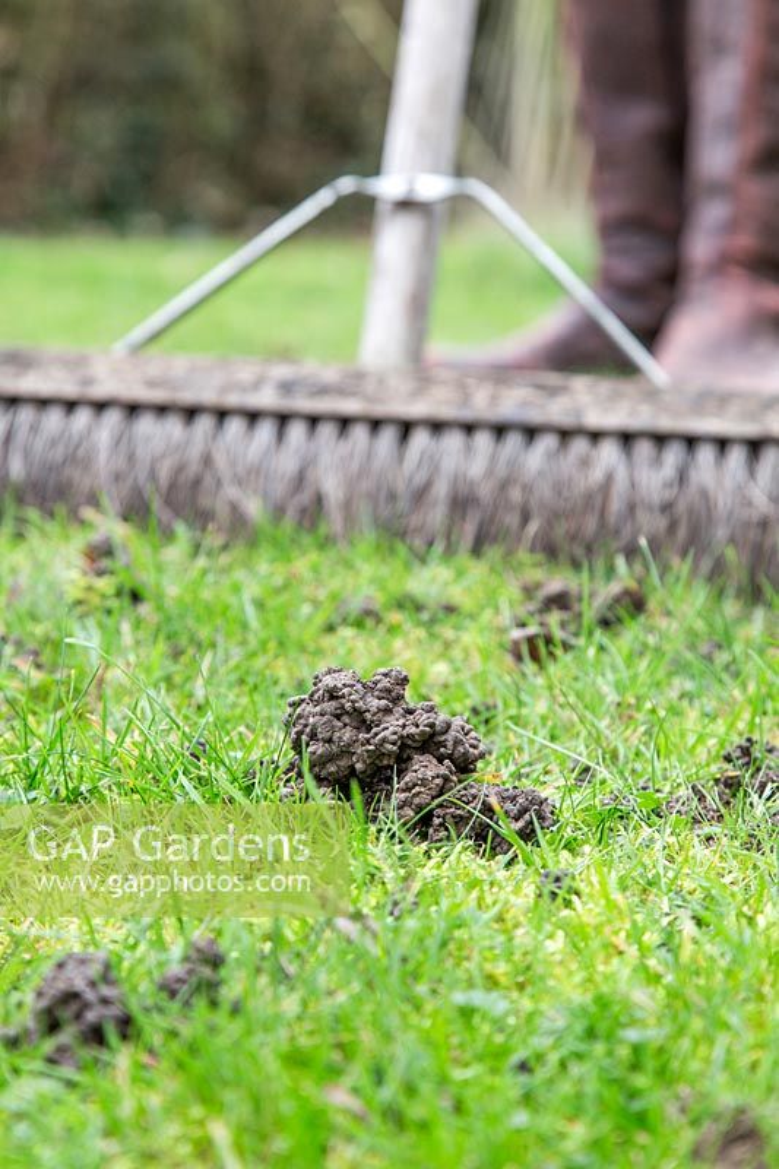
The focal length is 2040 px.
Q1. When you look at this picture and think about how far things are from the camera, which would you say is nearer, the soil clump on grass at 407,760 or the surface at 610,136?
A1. soil clump on grass at 407,760

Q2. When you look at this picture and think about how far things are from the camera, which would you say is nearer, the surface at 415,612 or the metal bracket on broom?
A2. surface at 415,612

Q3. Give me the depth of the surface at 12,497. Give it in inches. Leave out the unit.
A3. 32.0

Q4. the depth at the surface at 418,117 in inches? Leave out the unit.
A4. 34.7

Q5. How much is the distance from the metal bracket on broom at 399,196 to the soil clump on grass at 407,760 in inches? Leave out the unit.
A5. 15.0

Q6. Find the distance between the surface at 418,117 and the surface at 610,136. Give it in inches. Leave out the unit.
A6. 8.8

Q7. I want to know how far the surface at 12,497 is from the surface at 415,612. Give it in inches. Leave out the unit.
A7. 7.5

